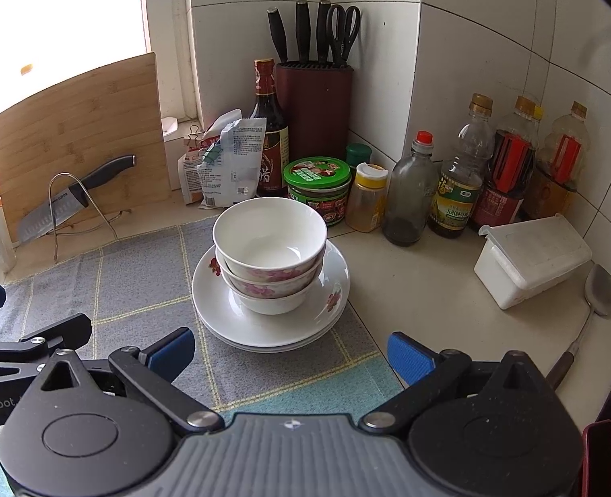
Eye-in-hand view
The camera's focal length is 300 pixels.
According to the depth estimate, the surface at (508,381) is 0.065m from the camera.
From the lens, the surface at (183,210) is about 0.505m away.
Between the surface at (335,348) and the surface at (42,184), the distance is 0.532m.
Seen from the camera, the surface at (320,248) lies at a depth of 0.269m.
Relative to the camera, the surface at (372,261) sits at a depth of 0.419m.
